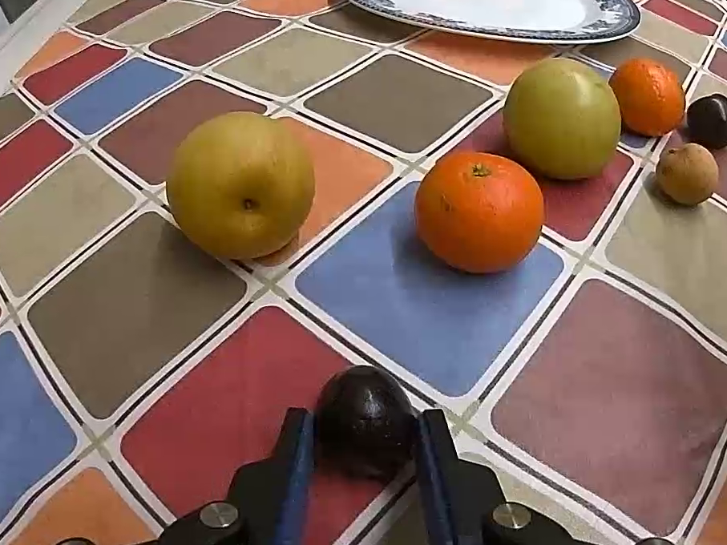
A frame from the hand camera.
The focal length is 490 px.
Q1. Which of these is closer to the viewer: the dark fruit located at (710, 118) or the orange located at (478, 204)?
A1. Pretty sure it's the orange.

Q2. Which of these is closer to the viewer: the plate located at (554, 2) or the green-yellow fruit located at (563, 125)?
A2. Pretty sure it's the green-yellow fruit.

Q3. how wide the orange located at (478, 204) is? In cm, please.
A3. Somewhere near 3.9cm.

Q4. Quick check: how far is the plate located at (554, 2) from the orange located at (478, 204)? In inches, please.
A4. approx 10.3in

